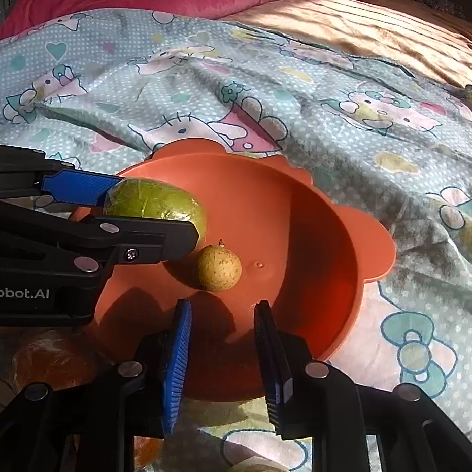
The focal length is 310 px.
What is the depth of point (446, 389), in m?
0.101
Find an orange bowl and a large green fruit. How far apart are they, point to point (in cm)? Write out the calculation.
Orange bowl: pixel (308, 253), depth ~ 16.0 cm
Large green fruit: pixel (133, 198), depth ~ 14.7 cm
Gap in the image plane ~ 9.3 cm
Depth gap = 16.0 - 14.7 = 1.3 cm
Distance = sqrt(gap in the image plane**2 + depth gap**2) = sqrt(9.3**2 + 1.3**2) = 9.4 cm
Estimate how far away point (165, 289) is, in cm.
15.5
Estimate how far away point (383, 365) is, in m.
0.114
